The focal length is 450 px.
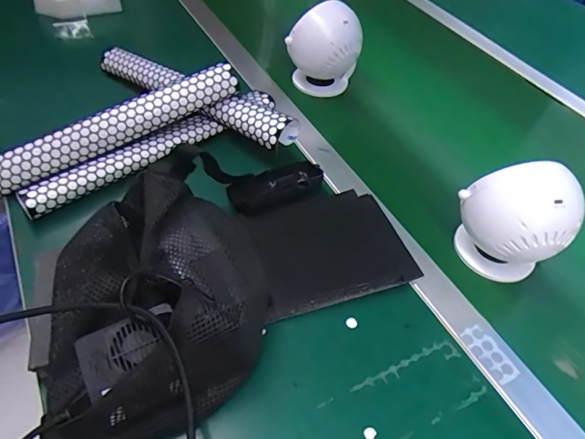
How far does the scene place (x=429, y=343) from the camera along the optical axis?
1.382ft

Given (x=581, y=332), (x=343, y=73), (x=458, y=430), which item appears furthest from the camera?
(x=581, y=332)

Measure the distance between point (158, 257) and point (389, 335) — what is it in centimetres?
22.3

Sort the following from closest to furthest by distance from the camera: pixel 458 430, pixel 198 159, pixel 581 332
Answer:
pixel 458 430 < pixel 198 159 < pixel 581 332

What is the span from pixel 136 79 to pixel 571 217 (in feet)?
1.809

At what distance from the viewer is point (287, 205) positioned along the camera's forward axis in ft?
1.662

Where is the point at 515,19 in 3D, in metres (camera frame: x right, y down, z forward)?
(0.459, -0.413, 0.933)

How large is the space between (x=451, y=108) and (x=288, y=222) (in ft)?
3.613

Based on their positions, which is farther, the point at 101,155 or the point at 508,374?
the point at 101,155

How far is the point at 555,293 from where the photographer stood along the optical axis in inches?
48.66

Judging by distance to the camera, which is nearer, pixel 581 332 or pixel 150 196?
pixel 150 196

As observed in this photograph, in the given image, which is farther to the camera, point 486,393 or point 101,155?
point 101,155

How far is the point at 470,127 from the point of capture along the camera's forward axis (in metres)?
1.384

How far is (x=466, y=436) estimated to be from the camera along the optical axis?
0.371 meters

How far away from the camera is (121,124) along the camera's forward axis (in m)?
0.514

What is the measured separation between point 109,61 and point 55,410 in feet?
1.556

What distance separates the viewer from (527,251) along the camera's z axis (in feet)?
1.377

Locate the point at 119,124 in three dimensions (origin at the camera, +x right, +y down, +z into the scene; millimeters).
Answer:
(-196, -108, 514)

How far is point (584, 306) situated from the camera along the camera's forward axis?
1203 millimetres

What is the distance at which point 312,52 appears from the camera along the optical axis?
646 mm

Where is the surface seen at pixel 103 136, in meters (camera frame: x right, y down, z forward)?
(-0.213, -0.094, 0.511)

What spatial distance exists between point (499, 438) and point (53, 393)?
0.360 meters
